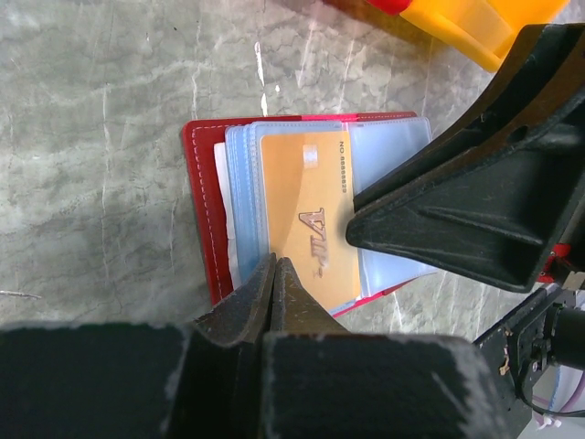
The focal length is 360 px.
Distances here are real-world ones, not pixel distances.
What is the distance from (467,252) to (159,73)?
0.475 feet

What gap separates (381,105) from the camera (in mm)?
213

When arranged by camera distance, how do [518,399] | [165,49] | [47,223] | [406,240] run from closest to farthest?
[47,223] → [165,49] → [406,240] → [518,399]

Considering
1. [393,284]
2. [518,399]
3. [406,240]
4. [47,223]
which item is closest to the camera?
[47,223]

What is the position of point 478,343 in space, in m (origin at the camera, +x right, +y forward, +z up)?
(0.162, 0.307, -0.105)

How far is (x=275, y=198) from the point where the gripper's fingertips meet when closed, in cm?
2.7

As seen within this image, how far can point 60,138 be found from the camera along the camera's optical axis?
11.2 cm

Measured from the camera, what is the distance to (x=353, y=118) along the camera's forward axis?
195 mm

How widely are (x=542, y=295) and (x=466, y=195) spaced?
347 mm

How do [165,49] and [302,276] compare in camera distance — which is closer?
[165,49]

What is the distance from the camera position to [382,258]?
19.9 cm

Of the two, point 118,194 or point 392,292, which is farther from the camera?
point 392,292

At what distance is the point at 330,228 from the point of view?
0.17 m

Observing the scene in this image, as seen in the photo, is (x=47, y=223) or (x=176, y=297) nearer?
(x=47, y=223)

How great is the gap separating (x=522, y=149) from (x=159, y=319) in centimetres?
14.7

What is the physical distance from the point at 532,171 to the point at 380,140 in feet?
0.27

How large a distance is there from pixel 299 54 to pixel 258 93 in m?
0.03

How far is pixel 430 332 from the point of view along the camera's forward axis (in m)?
0.26

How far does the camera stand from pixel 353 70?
19.7 cm

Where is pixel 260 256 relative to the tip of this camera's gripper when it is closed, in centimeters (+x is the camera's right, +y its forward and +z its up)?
(-0.7, 0.0, 0.3)

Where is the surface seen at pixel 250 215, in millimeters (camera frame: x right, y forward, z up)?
(-16, 146, 3)

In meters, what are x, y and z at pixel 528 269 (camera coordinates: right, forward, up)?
(0.097, 0.144, -0.019)

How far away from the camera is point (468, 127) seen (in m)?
0.16

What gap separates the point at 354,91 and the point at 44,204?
0.16m

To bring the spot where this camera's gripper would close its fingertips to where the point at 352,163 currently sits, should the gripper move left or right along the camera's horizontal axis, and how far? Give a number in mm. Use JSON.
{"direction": "right", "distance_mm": 37}

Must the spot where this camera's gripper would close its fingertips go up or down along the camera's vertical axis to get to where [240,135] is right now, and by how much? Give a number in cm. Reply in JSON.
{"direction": "up", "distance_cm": 5.1}

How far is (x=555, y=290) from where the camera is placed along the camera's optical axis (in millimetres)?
424
